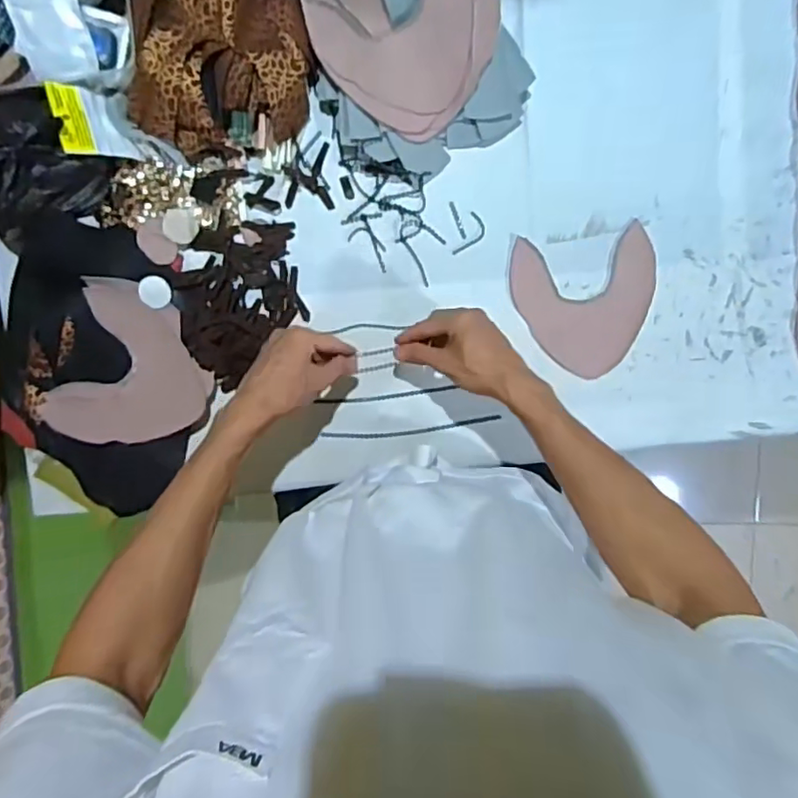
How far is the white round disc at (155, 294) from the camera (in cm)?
65.4
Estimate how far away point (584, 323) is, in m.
0.68
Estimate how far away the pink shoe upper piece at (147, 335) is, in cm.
65.0
